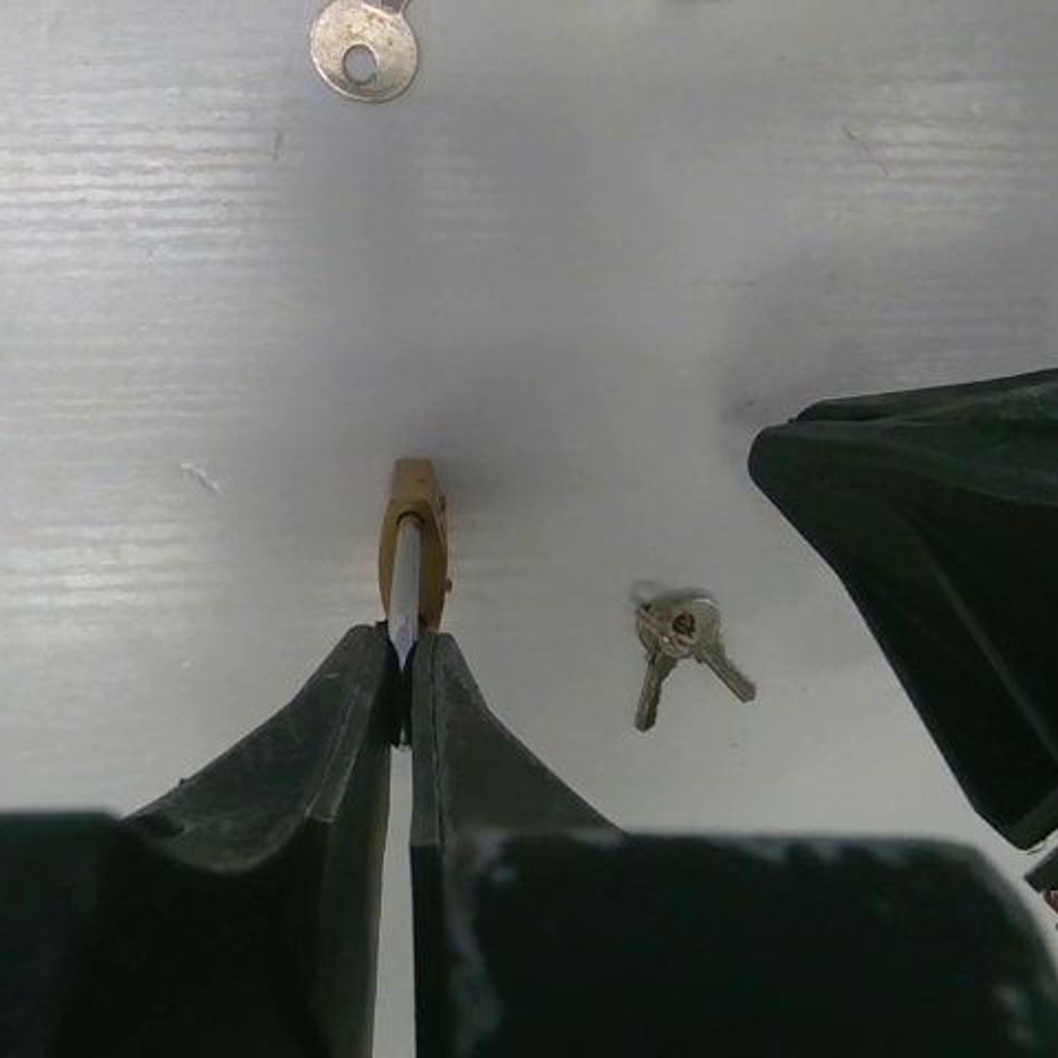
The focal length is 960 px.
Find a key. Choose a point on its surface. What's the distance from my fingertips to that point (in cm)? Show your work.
Where the fingertips would meet: pixel (409, 646), depth ≈ 14.9 cm
Key: pixel (366, 54), depth ≈ 17.2 cm
Ahead = object depth - fingertip depth = 17.2 - 14.9 = 2.3 cm
Right of the fingertips ≈ -0.9 cm
Down from the fingertips ≈ -10.4 cm
Distance = √(ahead² + right² + down²) = √(2.3² + (-0.9)² + (-10.4)²) = 10.7 cm
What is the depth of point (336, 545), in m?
0.204
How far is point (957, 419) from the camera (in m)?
0.138
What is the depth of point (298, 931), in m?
0.055
